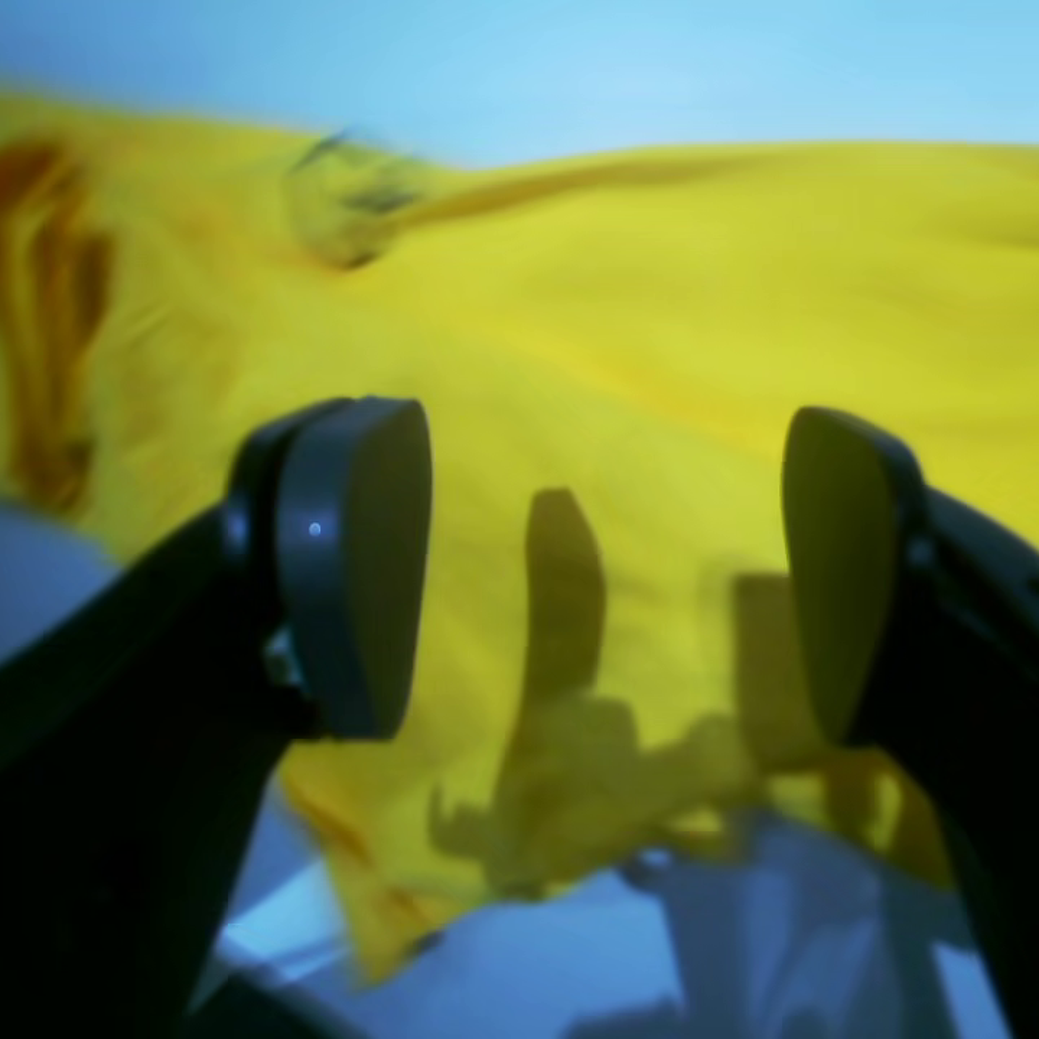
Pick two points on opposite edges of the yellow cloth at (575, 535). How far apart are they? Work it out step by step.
True size ≈ 20.0 cm
Endpoints: (558, 888), (595, 158)
Size in the image = sqrt((595 - 558)^2 + (888 - 158)^2) = 731 px
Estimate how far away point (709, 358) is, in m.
0.199
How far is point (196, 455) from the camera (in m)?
0.262
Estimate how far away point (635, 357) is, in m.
0.206
